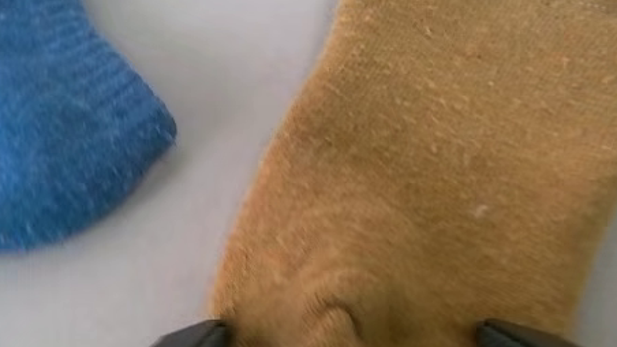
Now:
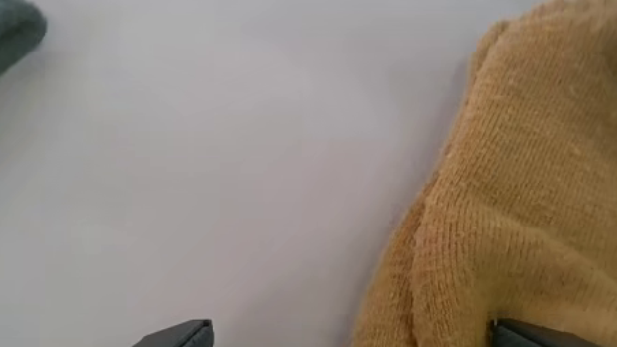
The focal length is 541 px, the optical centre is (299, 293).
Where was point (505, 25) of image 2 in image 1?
out of view
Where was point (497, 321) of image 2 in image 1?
on the gripper
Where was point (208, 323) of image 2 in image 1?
on the gripper
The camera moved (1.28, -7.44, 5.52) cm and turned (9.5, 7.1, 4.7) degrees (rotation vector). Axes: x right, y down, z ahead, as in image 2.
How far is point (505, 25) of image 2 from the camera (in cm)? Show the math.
In image 1: out of view, so can't triangulate
Depth: about 13.6 cm
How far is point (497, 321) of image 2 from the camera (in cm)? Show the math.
In image 1: it moves with the camera, so can't triangulate
Depth: about 9.9 cm
